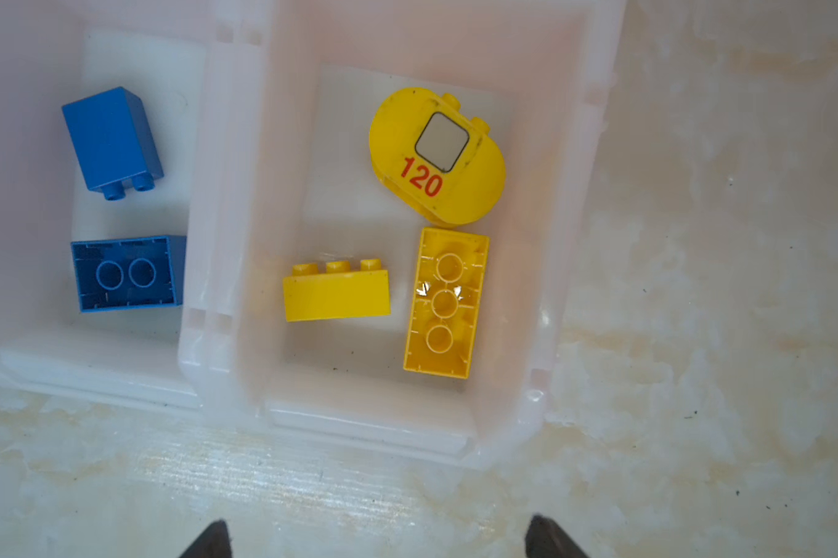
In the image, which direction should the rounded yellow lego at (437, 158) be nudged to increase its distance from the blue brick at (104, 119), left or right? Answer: Right.
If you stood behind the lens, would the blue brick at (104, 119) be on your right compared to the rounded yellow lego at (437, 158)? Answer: No.
